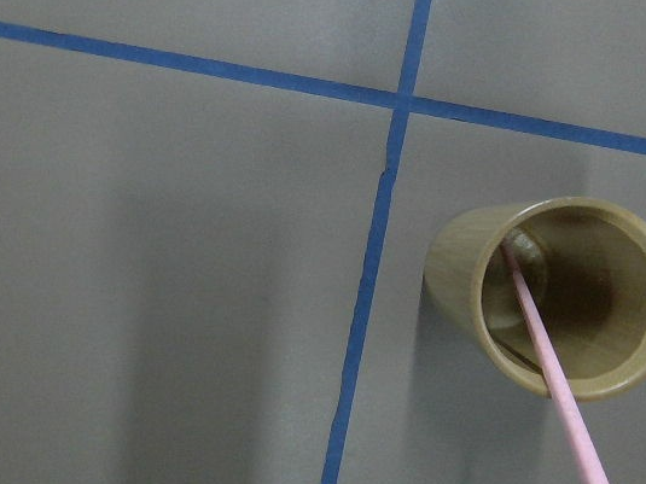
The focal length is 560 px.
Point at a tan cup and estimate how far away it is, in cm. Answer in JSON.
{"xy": [459, 275], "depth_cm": 24.9}
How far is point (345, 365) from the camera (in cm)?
35.4
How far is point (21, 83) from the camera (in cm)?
35.8
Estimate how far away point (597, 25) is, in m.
0.348
